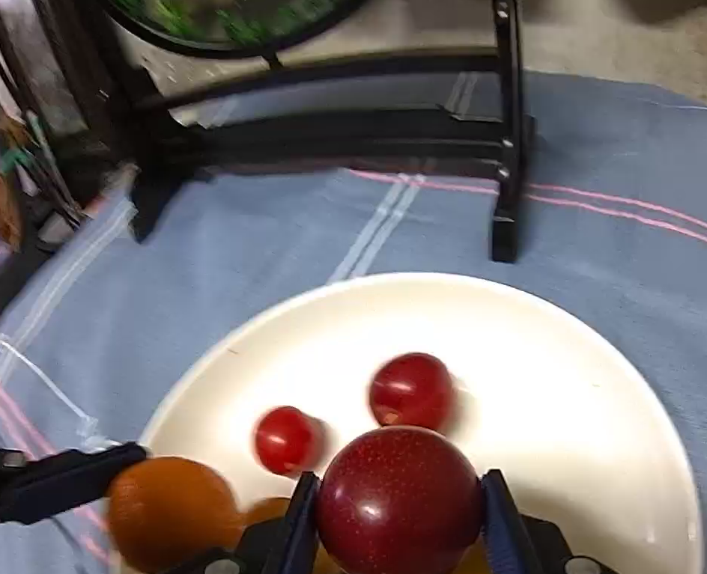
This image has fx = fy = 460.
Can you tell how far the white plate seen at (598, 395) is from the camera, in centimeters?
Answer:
17.4 centimeters
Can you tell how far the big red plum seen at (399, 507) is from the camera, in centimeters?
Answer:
9.0 centimeters
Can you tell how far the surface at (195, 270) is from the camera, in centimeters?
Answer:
34.7 centimeters
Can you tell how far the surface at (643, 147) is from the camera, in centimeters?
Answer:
29.8 centimeters
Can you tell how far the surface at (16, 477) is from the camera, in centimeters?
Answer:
10.6 centimeters
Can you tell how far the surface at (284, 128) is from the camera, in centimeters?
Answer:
36.6 centimeters
